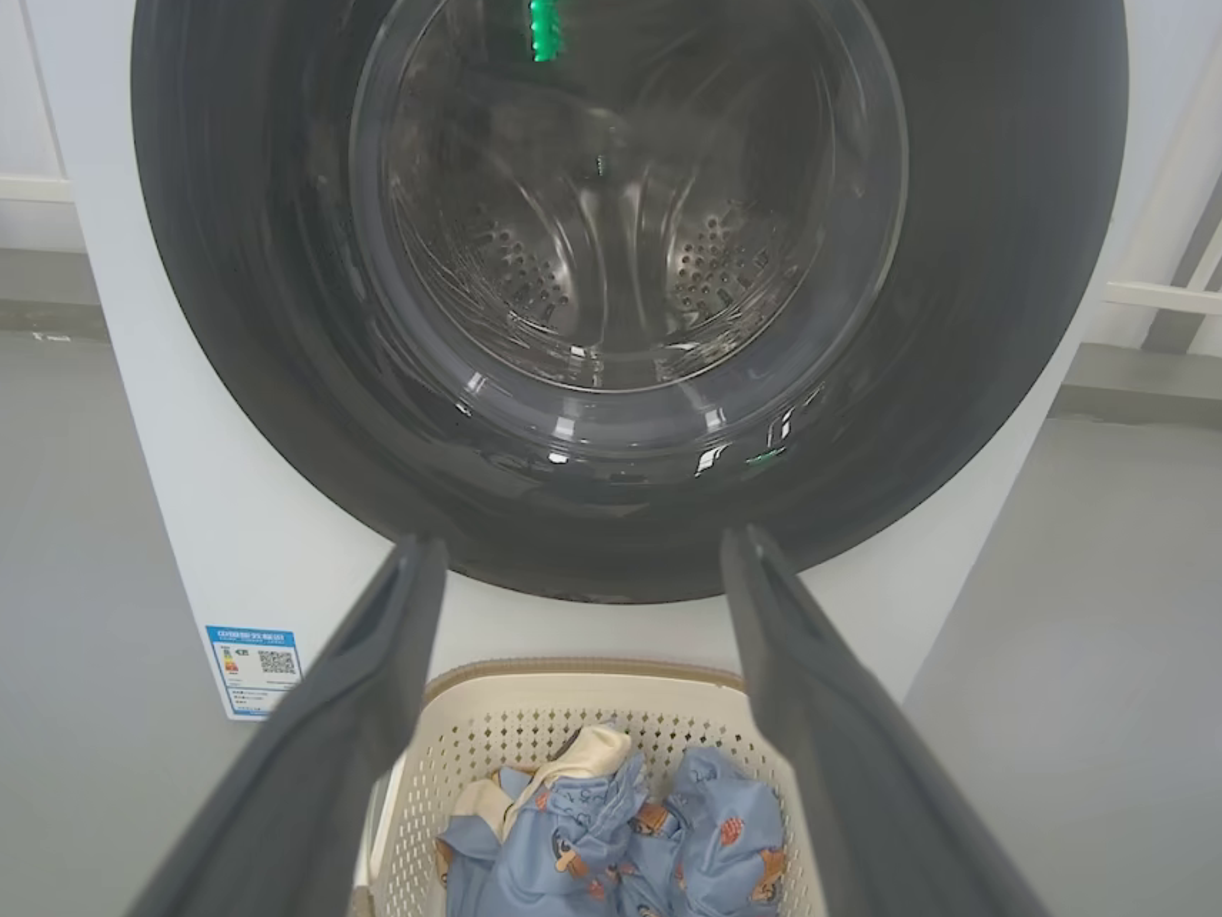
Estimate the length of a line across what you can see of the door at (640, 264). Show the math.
True span ~ 46.2 cm
Opposite edges: (160, 264), (1092, 264)
Apparent span = 1092 - 160 = 932 px
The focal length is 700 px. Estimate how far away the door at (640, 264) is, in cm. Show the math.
Distance from the camera = focal length * true span / apparent span = 700 * 46.2 / 932 = 34.7 cm
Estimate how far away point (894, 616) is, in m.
0.530
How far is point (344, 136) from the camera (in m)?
0.350
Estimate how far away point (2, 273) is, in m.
1.161
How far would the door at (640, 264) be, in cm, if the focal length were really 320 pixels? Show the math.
Distance from the camera = focal length * true span / apparent span = 320 * 46.2 / 932 = 15.9 cm
